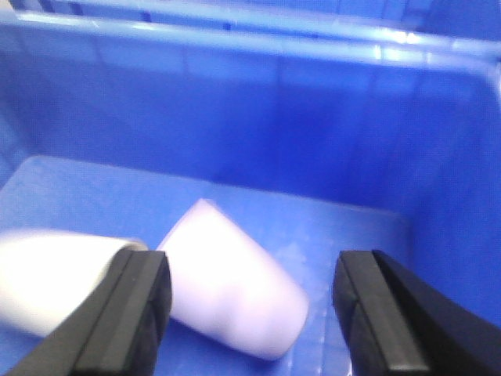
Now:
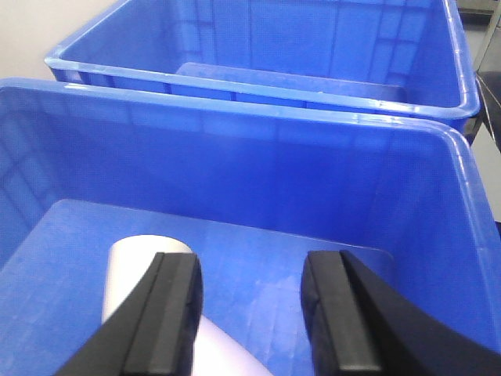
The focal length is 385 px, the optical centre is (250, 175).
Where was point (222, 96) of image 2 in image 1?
[213, 27]
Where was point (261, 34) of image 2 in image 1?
out of view
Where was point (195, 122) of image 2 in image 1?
[178, 62]
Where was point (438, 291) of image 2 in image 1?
[475, 268]
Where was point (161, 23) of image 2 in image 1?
out of view
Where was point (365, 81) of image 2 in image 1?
[380, 18]
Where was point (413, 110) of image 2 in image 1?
[450, 44]
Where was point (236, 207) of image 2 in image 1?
[230, 165]
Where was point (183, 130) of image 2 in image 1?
[164, 72]
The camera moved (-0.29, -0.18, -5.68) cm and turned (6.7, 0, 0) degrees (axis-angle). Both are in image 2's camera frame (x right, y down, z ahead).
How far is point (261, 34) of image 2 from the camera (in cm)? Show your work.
Same point in image 1: out of view, so can't triangulate
Estimated depth ≈ 64.3 cm
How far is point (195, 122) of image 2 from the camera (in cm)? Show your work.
Same point in image 1: (178, 62)
Lens distortion: small
Without the rotation = (178, 62) rotated by (-6.7, 0, 0) degrees = (180, 109)
Shift in x = 180 - 195 = -15 px
Pixels from centre = 180 - 250 = -70 px
Depth = (focal length × move right - pixels from centre × move ahead) / shift = (385 × (-0.29) - (-70) × (-5.68)) / (-15) = (-111.65 - 397.6) / (-15) = -509.25 / (-15) = 34.0 cm
